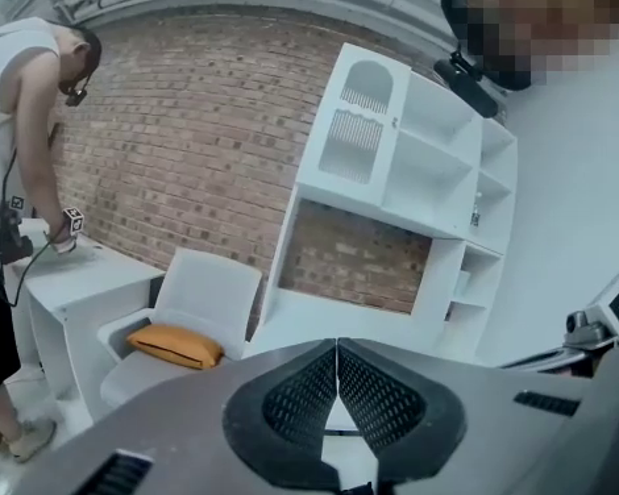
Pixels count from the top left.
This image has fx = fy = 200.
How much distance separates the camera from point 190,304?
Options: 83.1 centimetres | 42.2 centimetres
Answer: 83.1 centimetres
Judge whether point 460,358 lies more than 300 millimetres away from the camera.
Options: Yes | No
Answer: Yes
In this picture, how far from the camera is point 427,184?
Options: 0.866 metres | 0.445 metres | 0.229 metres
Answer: 0.866 metres
